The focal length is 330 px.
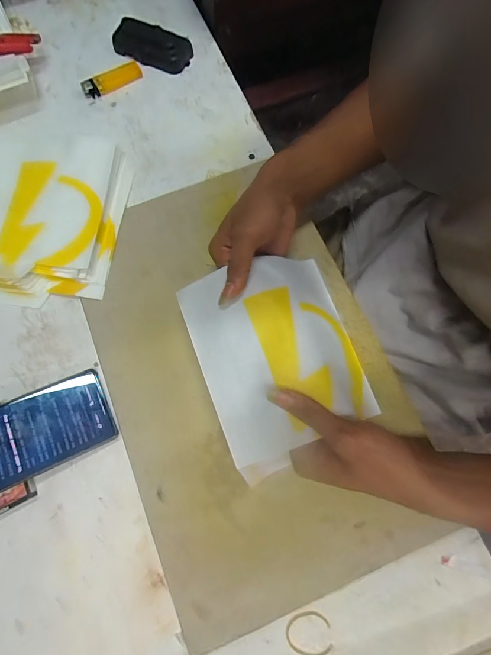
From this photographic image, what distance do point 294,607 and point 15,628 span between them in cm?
24.8

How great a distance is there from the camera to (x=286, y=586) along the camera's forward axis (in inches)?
12.27

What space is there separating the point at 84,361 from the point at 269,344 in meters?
0.20

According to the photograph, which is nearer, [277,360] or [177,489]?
[277,360]

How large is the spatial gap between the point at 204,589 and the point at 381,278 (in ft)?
1.29

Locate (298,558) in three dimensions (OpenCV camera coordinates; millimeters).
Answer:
(47, 212, 316)

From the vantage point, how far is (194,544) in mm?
311

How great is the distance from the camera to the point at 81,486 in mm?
320

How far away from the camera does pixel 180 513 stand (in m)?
0.32

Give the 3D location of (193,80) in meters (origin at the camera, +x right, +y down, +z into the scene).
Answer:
(-0.072, -0.334, 0.434)

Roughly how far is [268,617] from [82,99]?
2.039ft

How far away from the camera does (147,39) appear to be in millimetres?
427

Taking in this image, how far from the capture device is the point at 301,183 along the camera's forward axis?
331 millimetres

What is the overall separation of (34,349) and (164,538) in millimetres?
232

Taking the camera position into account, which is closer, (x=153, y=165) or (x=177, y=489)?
(x=177, y=489)

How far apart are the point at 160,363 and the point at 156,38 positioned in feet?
1.43

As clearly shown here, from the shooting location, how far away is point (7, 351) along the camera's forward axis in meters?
0.34

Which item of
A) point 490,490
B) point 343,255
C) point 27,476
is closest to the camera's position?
point 490,490

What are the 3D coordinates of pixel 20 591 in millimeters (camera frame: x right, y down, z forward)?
(-205, 238, 294)

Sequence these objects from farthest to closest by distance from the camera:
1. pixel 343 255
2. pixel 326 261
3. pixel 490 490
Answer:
pixel 343 255 > pixel 326 261 > pixel 490 490

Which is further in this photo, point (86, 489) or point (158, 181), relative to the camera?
point (158, 181)

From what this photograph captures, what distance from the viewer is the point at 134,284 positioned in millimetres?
360

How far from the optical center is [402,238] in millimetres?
435
